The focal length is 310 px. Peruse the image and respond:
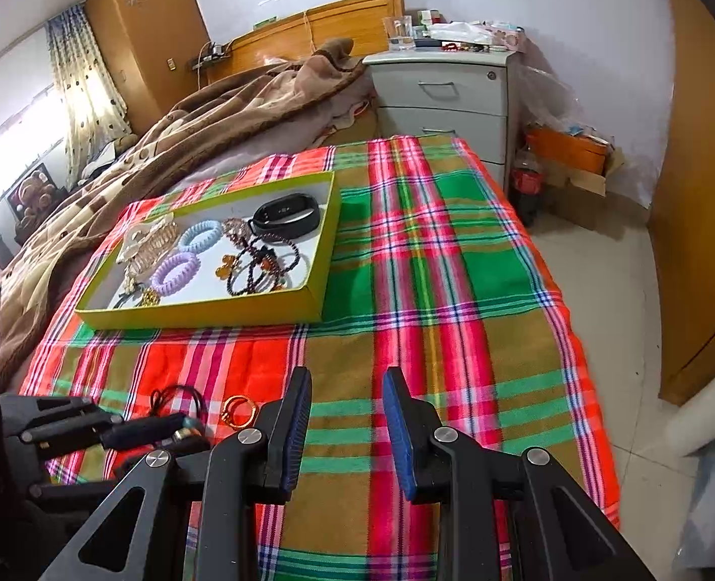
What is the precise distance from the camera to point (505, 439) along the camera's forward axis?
0.425ft

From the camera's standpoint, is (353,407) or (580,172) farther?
(580,172)

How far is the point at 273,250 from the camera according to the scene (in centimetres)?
24.4

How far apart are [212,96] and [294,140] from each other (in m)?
0.90

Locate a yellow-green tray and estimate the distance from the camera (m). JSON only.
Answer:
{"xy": [205, 308], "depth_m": 0.193}

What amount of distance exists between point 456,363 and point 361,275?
0.09m

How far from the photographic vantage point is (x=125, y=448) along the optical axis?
0.401ft

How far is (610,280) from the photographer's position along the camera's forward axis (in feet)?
2.47

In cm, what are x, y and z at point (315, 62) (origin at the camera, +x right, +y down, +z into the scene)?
(-11.8, -69.5, 74.9)

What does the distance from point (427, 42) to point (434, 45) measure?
2.7 cm

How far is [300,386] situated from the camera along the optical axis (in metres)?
0.10

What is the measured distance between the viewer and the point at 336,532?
11.2 cm

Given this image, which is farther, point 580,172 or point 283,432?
point 580,172

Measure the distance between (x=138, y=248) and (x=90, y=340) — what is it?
0.377 ft

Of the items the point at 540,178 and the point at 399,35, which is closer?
the point at 399,35

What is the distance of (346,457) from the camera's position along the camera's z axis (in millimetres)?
141

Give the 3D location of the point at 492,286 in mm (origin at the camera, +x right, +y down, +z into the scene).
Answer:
(90, -3, 192)

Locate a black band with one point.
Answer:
(287, 216)

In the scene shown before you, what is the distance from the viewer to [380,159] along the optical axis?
34.1 centimetres
